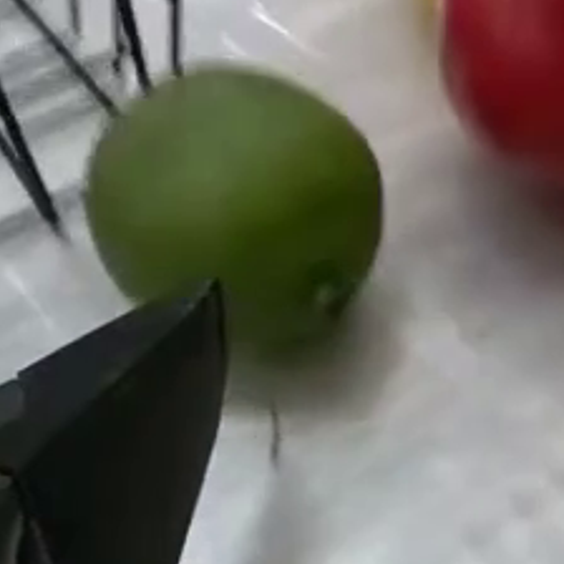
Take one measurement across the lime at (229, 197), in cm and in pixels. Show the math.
Physical size: about 4.9 cm
Endpoints: (99, 141), (374, 260)
Size in the image = sqrt((374 - 99)^2 + (260 - 141)^2) = 300 px
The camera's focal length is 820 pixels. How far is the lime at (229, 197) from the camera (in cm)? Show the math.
Distance from the camera = focal length * physical size / size in the image = 820 * 4.9 / 300 = 13.4 cm
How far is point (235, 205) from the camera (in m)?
0.122
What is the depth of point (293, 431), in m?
0.138
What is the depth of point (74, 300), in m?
0.159
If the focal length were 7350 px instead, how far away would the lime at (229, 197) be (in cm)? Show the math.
Distance from the camera = focal length * physical size / size in the image = 7350 * 4.9 / 300 = 120.0 cm
